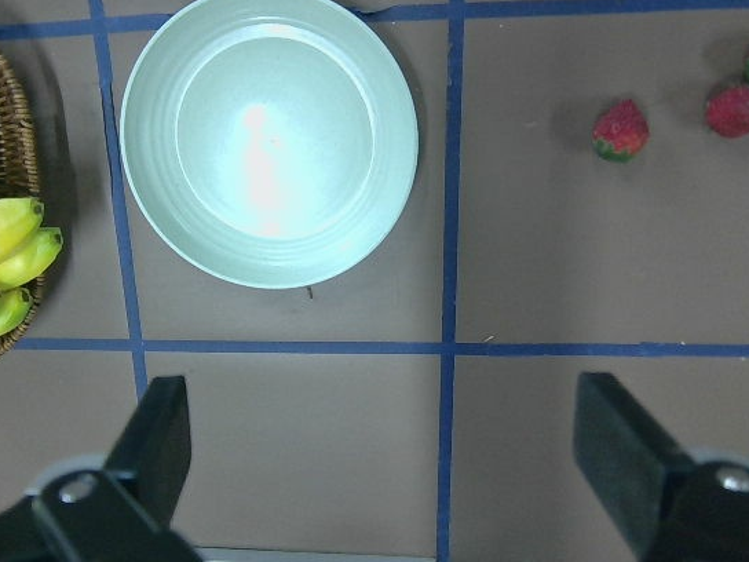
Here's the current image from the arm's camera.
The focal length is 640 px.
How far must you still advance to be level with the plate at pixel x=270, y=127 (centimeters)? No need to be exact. 29
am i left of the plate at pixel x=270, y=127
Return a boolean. False
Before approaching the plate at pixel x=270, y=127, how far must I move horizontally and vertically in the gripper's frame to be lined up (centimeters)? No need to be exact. 6 left, 5 up
